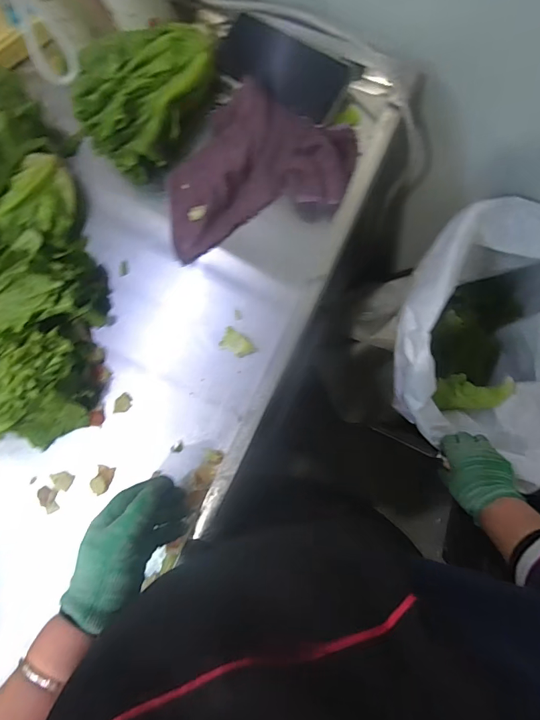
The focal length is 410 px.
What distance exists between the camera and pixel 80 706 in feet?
0.809

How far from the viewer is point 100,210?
4.095 ft

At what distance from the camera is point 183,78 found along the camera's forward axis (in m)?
0.448

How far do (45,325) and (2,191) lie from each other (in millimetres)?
159

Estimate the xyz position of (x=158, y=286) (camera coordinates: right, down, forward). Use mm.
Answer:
(-394, -259, 1431)

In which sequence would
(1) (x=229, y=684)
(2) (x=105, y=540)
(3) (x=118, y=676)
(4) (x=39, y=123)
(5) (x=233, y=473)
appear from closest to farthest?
(1) (x=229, y=684), (3) (x=118, y=676), (2) (x=105, y=540), (5) (x=233, y=473), (4) (x=39, y=123)

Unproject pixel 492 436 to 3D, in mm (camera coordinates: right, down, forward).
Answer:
(355, 122, 646)

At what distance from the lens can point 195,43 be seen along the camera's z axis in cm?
44.1

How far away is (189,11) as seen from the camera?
20.62 inches

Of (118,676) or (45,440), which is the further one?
(45,440)

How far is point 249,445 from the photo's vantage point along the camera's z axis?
0.438m

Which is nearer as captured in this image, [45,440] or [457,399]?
[45,440]

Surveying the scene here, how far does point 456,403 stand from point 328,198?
1.384 feet

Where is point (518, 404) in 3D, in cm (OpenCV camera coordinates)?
(39.7, 7.1, 64.8)

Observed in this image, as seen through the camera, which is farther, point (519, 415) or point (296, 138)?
point (519, 415)

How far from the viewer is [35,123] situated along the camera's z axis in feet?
1.573

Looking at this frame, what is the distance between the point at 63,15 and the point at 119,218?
35.81 inches

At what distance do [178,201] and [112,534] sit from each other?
1.194ft

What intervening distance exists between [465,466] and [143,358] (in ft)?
3.721

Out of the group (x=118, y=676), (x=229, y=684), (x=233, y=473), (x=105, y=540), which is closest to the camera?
(x=229, y=684)

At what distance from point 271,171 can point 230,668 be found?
44.5 cm

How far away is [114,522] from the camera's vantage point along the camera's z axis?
0.346 m

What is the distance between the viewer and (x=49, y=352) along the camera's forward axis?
434 millimetres
